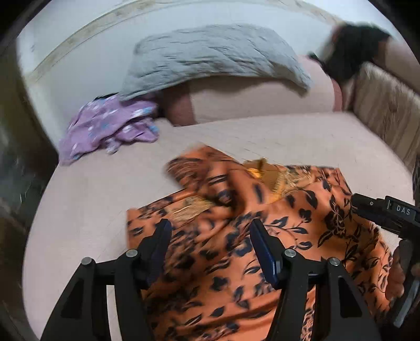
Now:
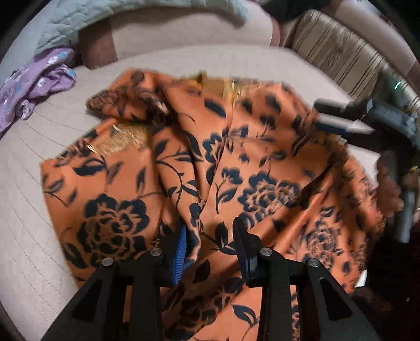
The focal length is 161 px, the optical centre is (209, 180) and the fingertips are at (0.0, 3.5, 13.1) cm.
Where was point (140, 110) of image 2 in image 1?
[211, 193]
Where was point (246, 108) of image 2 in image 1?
[289, 202]
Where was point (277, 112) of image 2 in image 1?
[313, 209]
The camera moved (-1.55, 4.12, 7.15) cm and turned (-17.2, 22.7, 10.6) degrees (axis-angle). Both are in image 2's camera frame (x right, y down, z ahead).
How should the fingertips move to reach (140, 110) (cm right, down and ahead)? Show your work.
Match in image 1: (211, 193)
Lens distortion: too large to triangulate
Depth ≈ 18.1 cm
Right of the camera ≈ -9.0 cm
Down from the camera ≈ -9.1 cm
From the fingertips = (right, down, depth) − fingertips = (-9.0, -9.1, 18.1) − (0.0, 3.5, 13.1) = (-9.0, -12.6, 5.0) cm
Between the fingers? no
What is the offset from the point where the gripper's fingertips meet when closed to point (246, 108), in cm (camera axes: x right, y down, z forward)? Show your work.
Match in image 1: (289, 202)
Lens distortion: too large to triangulate
Depth ≈ 22.0 cm
Right of the camera ≈ 5.5 cm
Down from the camera ≈ -10.8 cm
From the fingertips = (right, down, depth) − fingertips = (5.5, -10.8, 22.0) − (0.0, 3.5, 13.1) = (5.5, -14.3, 8.9) cm
Between the fingers? no
